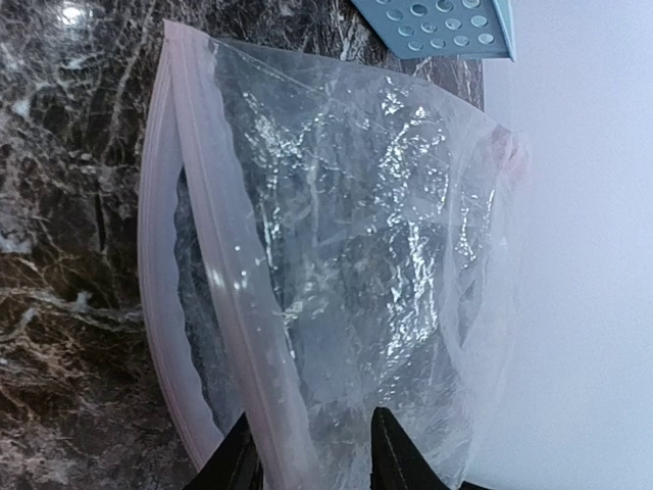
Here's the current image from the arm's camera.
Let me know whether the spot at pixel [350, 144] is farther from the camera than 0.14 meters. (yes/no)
yes
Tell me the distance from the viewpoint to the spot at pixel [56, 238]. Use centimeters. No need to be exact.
Looks like 8 centimeters.
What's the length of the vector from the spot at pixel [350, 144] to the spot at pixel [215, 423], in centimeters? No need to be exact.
Somewhere around 15 centimeters.
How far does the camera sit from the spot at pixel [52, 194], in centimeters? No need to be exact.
8 centimeters or so.
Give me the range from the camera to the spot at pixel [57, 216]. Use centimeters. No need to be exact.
Somewhere near 8 centimeters.
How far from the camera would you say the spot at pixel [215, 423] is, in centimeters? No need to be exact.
Somewhere near 13 centimeters.
